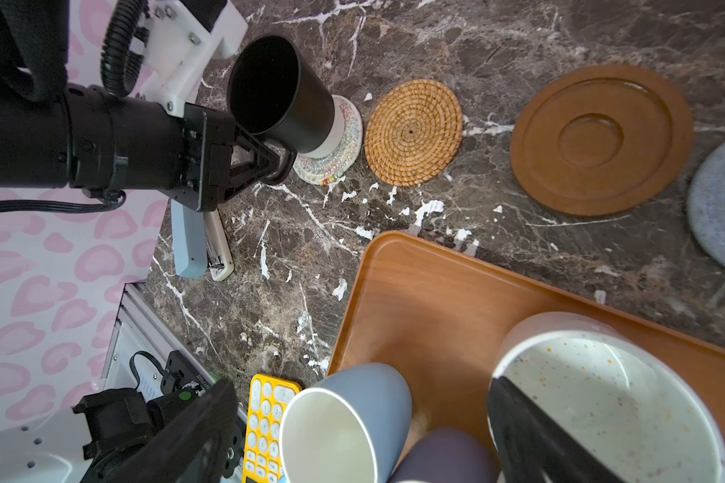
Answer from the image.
Is the gripper situated to the left of the cream coaster at pixel (345, 158)?
No
In this photo, is the speckled mug at pixel (610, 395) on the right or the left side of the gripper?
right
For the tray at pixel (416, 295), the stationary target, which direction must the speckled mug at pixel (610, 395) be moved horizontally in the image?
left
Taking the black mug at pixel (282, 93) as the starting point, is the tray at pixel (416, 295) up or down in the frame?
down
With respect to the speckled mug at pixel (610, 395), where is the black mug at pixel (282, 93) in depth from the camera: closer or farther?
farther
If the gripper wants to steer clear of the black mug at pixel (282, 93), which way should it move laterally?
right
Image-space vertical direction of the speckled mug at pixel (610, 395) relative to the black mug at pixel (282, 93): up or down?
down
